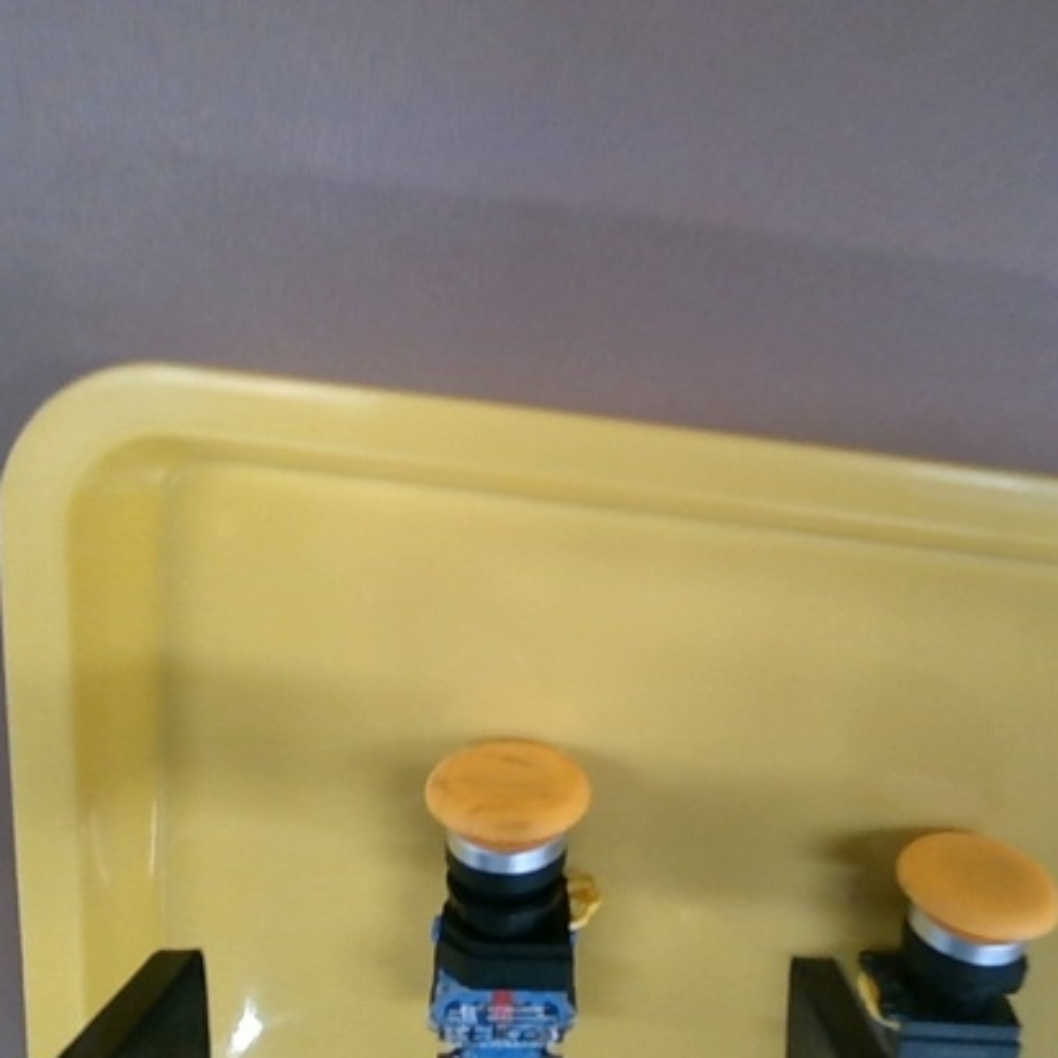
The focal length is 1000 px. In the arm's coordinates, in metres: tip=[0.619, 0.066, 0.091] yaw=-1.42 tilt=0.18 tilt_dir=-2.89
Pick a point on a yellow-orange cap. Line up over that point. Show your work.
Yellow-orange cap: at (507, 794)
Going straight down, the gripper lands at: (518, 792)
Offset right in the picture ≈ -0.003 m
Offset up in the picture ≈ -0.002 m
Picture right, in the arm's axes = (cos(yaw), sin(yaw)) = (cos(-1.42), sin(-1.42)) = (0.150, -0.989)
Picture up, in the arm's axes = (-sin(yaw), cos(yaw)) = (0.989, 0.150)
Move = offset right × picture right + offset up × picture up = -0.003 × (0.150, -0.989) + (-0.002) × (0.989, 0.150) = (-0.002, 0.003) m
Goal = tip + move = (0.619, 0.066) + (-0.002, 0.003) = (0.617, 0.069) m
Distance to move = √((-0.002)² + 0.003²) = 0.004 m
Lined up already (within 0.02 m)? 0.004 < 0.02, so yes
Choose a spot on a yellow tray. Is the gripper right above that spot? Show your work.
Yellow tray: at (805, 656)
Going straight down, the gripper lands at: (518, 792)
Offset right in the picture ≈ 0.071 m
Offset up in the picture ≈ 0.025 m
Picture right, in the arm's axes = (cos(yaw), sin(yaw)) = (cos(-1.42), sin(-1.42)) = (0.150, -0.989)
Picture up, in the arm's axes = (-sin(yaw), cos(yaw)) = (0.989, 0.150)
Move = offset right × picture right + offset up × picture up = 0.071 × (0.150, -0.989) + 0.025 × (0.989, 0.150) = (0.035, -0.066) m
Goal = tip + move = (0.619, 0.066) + (0.035, -0.066) = (0.654, 0.000) m
Distance to move = √(0.035² + (-0.066)²) = 0.075 m
Lined up (within 0.02 m)? 0.075 ≥ 0.02, so no
